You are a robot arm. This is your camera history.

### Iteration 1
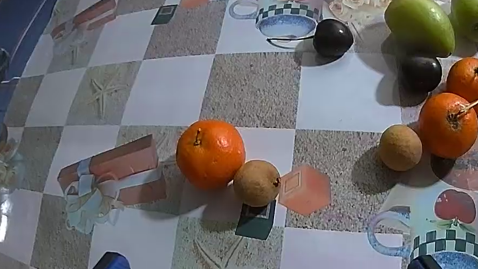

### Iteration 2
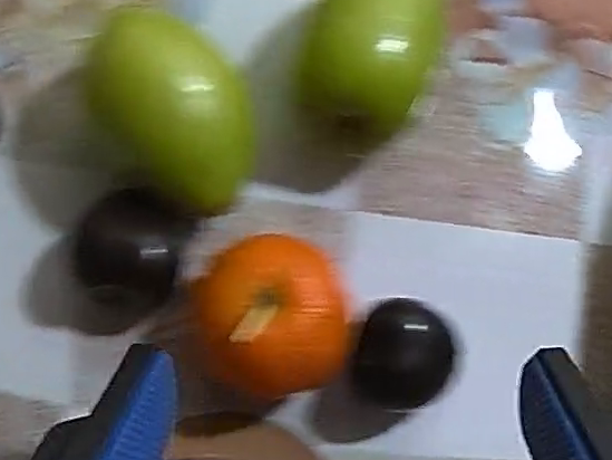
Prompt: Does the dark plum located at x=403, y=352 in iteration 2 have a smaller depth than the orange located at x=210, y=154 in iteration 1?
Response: yes

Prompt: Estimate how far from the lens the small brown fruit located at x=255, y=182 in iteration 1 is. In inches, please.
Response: 6.7 inches

